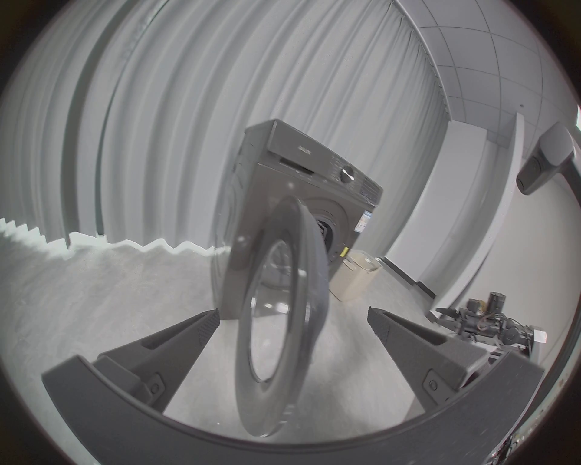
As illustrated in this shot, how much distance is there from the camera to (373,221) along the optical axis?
69.94 inches

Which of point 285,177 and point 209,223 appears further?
point 209,223

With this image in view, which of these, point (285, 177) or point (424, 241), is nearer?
point (285, 177)

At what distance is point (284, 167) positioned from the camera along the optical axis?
413 millimetres

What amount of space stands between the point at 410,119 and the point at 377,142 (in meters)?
0.645

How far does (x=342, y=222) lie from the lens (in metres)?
0.644

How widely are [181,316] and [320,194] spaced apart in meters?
0.796

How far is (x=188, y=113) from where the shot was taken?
0.585m

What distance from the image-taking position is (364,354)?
744mm

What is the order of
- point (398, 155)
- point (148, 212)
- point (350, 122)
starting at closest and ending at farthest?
point (148, 212)
point (350, 122)
point (398, 155)

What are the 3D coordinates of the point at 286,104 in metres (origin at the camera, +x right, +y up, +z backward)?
(-0.018, 0.748, -0.762)

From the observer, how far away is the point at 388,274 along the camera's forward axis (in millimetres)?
2085

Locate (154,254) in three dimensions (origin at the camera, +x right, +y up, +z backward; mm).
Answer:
(-849, -140, -797)

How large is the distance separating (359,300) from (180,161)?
1.642 metres

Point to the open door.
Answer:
(278, 316)

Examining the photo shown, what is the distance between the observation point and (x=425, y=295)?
1.915m

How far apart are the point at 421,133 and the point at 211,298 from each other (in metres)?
2.632

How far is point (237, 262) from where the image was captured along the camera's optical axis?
516 millimetres
